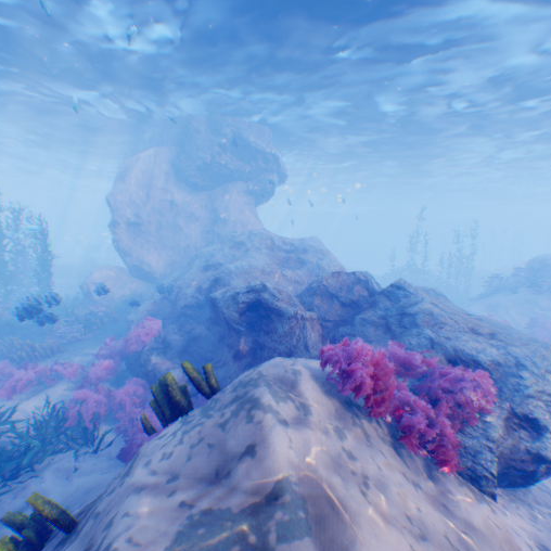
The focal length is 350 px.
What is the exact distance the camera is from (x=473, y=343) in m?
7.07

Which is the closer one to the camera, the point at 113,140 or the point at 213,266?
the point at 213,266

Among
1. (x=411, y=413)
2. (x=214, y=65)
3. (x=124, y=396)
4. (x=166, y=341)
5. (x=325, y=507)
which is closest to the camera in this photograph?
(x=325, y=507)

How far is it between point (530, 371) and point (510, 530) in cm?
303

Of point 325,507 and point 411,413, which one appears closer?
point 325,507

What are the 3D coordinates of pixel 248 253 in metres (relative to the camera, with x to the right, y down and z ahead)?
(-1.17, -0.96, 15.92)

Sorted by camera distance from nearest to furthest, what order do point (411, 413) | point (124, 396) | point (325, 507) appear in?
point (325, 507) → point (411, 413) → point (124, 396)

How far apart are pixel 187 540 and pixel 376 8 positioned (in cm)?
1468

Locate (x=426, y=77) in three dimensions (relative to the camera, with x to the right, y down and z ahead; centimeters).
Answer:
(697, -902, 1615)

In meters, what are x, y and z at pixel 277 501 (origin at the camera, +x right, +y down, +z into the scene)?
(0.02, 1.83, 2.70)

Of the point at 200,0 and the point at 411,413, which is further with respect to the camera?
the point at 200,0

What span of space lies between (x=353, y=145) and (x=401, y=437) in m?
26.4

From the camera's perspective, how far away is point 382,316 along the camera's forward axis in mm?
9350

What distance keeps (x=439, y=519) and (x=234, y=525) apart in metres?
2.60

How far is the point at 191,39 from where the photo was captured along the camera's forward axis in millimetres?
14157

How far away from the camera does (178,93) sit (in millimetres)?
19335

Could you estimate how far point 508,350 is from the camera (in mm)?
6753

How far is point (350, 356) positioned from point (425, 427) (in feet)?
5.15

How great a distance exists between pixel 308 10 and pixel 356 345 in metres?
12.3

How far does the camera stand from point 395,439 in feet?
15.9

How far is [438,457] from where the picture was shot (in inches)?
182

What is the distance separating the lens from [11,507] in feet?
21.7

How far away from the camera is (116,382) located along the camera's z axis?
11.1 metres
